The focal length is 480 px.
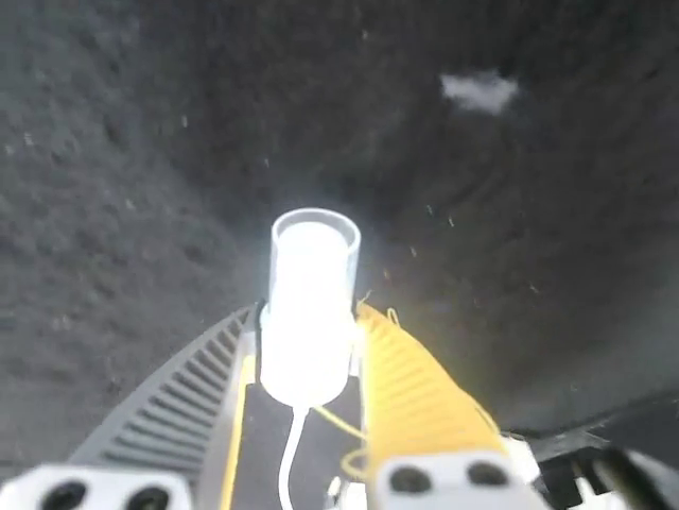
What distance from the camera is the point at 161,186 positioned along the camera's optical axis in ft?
0.385

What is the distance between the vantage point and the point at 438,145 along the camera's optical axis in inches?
4.67

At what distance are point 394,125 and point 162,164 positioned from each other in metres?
0.055

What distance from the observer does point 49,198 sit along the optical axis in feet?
0.382

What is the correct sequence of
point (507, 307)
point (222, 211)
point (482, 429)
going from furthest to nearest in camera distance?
point (507, 307) > point (222, 211) > point (482, 429)

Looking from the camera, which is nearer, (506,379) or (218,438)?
(218,438)

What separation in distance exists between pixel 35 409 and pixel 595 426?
0.270m

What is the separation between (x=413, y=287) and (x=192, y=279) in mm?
70

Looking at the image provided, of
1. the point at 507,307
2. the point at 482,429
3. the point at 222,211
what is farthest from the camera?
the point at 507,307

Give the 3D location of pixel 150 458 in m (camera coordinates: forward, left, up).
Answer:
(0.079, 0.029, -0.034)

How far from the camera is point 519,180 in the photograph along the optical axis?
0.431 feet

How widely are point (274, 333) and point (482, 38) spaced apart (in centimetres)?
8.1

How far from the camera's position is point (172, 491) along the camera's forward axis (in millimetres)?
70

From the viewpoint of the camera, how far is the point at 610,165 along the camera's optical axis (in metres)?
0.133

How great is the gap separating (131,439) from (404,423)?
4.8 centimetres

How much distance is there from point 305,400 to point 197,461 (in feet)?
0.141

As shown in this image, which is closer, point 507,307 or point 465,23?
point 465,23

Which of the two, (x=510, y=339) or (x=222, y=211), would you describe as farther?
(x=510, y=339)

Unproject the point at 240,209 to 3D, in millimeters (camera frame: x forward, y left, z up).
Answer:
(125, 23, 10)

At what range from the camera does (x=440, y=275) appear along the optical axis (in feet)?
0.511

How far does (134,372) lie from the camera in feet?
0.556

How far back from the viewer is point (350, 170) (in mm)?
121

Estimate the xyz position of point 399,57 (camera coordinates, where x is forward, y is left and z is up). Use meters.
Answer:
(0.102, -0.015, 0.040)
